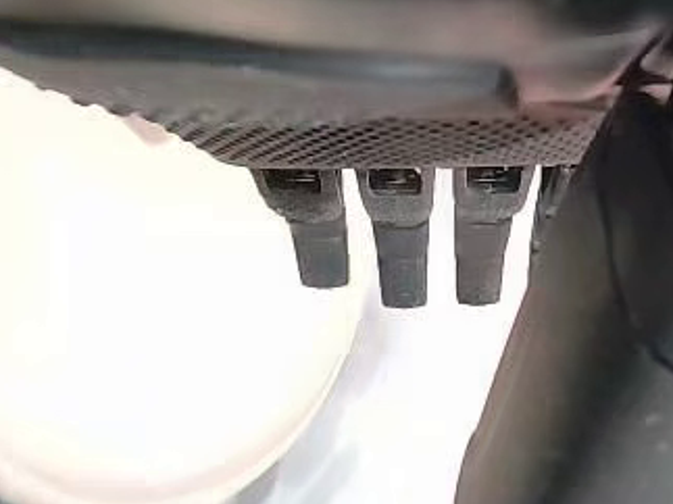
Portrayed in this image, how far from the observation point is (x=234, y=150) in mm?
104

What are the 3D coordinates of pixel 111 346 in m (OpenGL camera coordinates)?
(-0.084, -0.037, -0.255)

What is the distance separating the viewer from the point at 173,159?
0.264 m

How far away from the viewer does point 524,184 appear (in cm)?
13.4

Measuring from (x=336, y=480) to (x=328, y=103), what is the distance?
403mm

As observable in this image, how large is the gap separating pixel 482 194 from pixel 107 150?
0.150 m

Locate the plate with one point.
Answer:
[101,311]

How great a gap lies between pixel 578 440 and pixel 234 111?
4.9cm

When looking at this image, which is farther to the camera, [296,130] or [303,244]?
[303,244]

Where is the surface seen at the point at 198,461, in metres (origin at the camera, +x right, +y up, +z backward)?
(-0.062, -0.096, -0.292)

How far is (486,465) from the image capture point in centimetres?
7.1

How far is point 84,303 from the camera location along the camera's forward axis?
244 mm

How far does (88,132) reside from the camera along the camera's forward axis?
0.763ft

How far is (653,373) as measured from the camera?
50mm

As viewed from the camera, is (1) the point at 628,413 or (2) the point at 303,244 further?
(2) the point at 303,244

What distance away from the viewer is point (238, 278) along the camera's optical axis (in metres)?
0.301

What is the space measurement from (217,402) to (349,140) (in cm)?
23.0

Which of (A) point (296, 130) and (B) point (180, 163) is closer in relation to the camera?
(A) point (296, 130)
